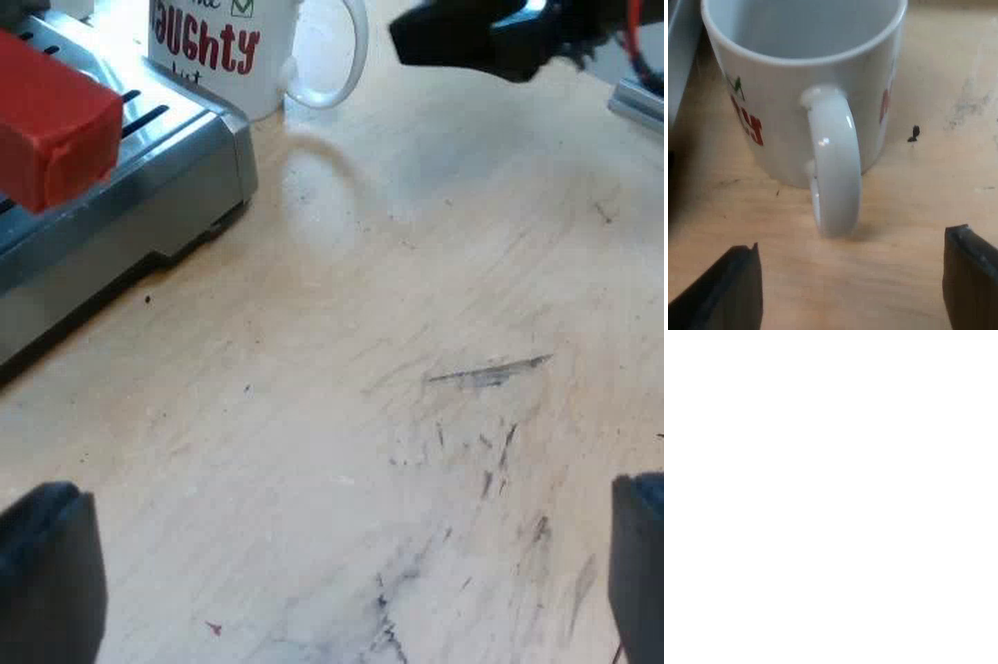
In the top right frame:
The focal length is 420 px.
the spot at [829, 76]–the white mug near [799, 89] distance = 0.012 m.
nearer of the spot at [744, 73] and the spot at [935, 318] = The spot at [744, 73].
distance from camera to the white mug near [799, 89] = 0.158 m.
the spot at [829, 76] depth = 0.155 m.
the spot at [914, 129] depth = 0.254 m.
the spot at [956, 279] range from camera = 0.109 m.
